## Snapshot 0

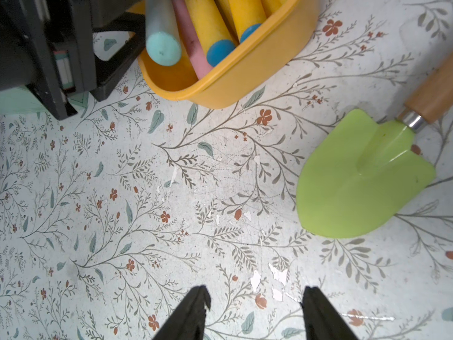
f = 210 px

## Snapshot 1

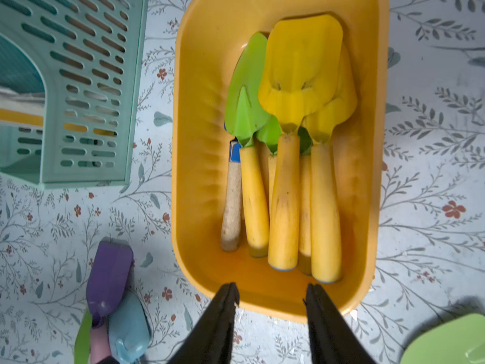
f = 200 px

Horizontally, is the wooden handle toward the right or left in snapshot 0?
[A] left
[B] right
B
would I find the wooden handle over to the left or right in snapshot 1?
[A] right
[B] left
A
